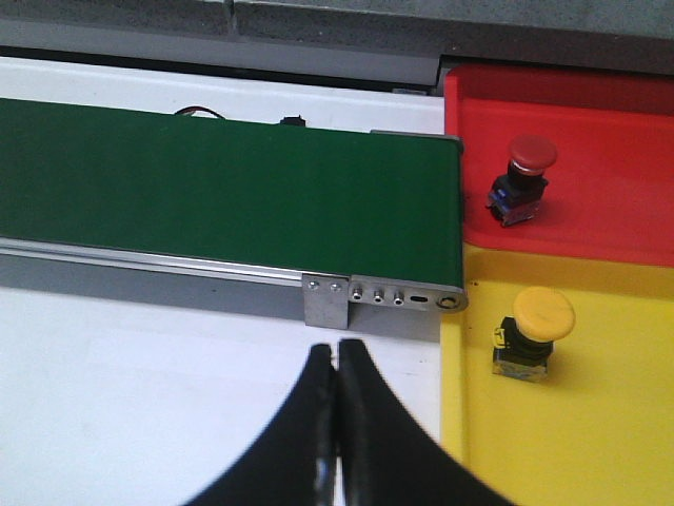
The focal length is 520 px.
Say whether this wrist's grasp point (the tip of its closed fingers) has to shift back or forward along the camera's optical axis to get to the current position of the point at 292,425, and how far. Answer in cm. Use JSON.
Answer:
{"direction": "back", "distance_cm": 3.7}

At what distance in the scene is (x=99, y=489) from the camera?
0.332 meters

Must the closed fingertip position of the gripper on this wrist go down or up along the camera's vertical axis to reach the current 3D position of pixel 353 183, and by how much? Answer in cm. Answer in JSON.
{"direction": "up", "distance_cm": 7.6}

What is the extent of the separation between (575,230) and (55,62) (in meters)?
0.598

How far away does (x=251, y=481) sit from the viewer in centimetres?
6.5

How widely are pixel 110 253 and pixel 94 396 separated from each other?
0.102 metres

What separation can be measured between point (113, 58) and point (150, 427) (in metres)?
0.449

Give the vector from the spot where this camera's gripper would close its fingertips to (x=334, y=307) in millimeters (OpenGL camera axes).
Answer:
(-3, -17, -262)

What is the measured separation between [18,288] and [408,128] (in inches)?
15.42

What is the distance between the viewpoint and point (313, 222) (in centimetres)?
38.0

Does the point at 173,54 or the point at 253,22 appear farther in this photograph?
the point at 173,54

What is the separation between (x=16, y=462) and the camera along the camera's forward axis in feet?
1.121

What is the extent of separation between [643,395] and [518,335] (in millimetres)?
110

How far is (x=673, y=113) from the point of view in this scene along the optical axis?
21.87 inches

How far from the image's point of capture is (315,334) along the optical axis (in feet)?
1.320

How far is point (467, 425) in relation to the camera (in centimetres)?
34.9

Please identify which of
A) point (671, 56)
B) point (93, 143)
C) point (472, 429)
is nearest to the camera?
point (472, 429)

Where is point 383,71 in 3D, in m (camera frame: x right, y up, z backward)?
(0.055, 0.188, -0.577)

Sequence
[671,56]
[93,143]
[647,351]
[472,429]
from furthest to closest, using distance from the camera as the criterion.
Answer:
[671,56] > [93,143] > [647,351] > [472,429]

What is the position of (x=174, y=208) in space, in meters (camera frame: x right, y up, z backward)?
(-0.119, 0.024, -0.388)

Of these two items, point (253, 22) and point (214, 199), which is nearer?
point (214, 199)

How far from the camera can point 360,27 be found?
0.525 m

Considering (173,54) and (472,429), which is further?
(173,54)

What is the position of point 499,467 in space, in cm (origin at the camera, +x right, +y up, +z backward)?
(10.8, -14.7, -34.0)

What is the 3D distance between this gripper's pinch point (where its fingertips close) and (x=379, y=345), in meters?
0.286

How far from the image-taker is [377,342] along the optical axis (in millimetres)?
398

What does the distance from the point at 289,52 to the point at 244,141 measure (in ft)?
0.620
